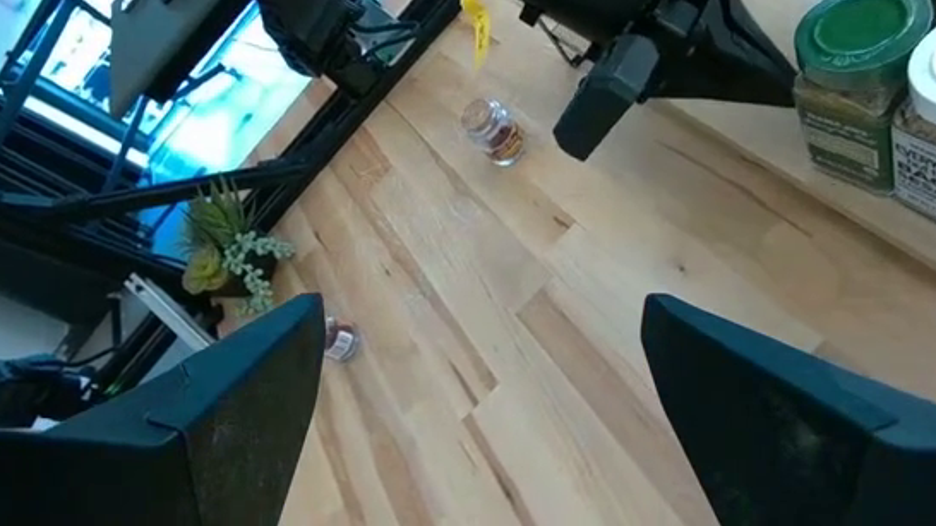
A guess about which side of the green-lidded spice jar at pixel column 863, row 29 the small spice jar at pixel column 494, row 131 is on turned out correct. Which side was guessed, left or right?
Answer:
left
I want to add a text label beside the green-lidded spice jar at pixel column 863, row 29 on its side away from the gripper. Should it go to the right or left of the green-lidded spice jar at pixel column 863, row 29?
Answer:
right
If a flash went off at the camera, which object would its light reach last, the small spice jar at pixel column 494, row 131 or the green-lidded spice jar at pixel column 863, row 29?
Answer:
the small spice jar
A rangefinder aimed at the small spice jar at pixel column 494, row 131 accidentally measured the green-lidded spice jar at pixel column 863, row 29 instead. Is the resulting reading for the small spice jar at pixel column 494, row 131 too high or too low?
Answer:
too low
